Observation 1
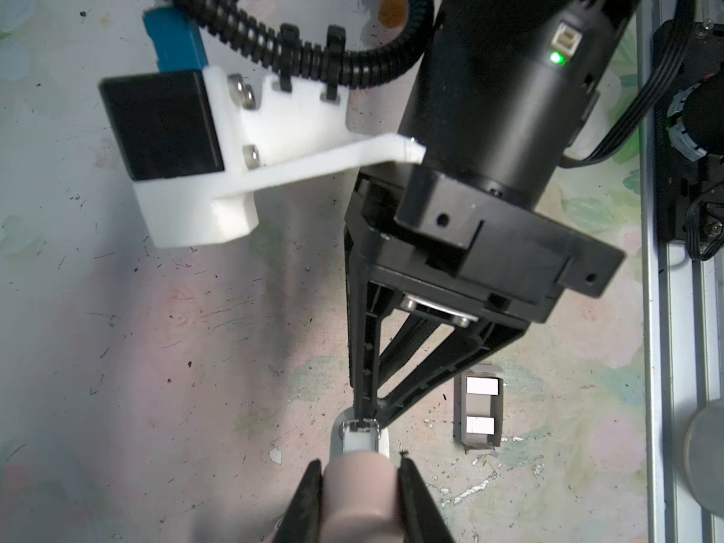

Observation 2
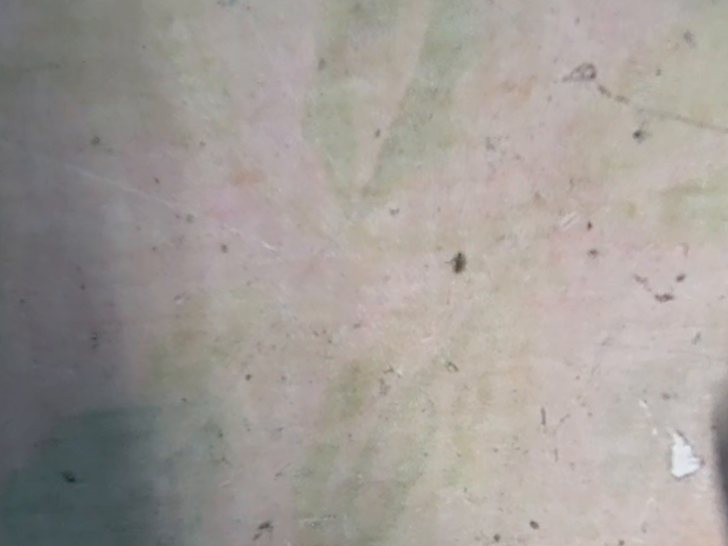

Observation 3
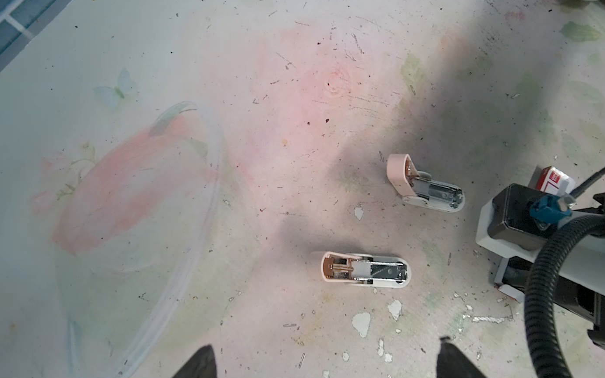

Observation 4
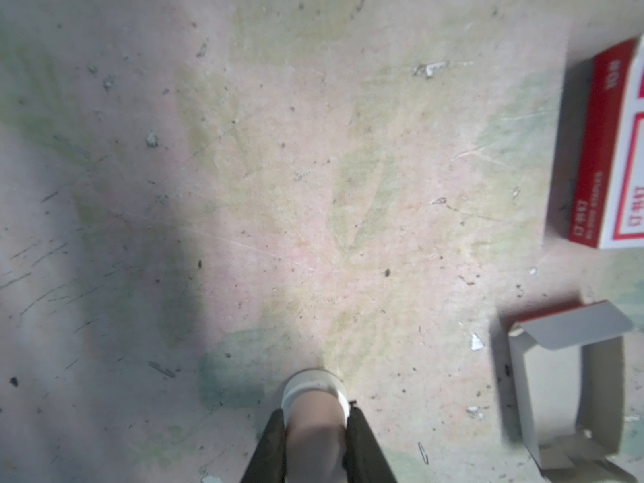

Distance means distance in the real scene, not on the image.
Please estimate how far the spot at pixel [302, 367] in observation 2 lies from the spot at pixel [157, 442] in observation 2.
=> around 27 millimetres
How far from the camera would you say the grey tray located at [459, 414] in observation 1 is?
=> around 246 millimetres
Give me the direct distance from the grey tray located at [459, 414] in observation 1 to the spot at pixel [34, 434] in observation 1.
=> around 351 millimetres
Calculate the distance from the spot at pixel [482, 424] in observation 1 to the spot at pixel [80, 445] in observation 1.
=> around 328 millimetres
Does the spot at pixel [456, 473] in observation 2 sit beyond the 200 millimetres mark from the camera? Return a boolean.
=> false
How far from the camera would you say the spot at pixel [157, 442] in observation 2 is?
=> around 117 millimetres
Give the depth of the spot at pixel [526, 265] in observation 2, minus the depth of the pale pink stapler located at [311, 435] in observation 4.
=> 29 millimetres
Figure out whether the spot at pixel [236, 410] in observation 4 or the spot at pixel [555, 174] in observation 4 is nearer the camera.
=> the spot at pixel [555, 174] in observation 4
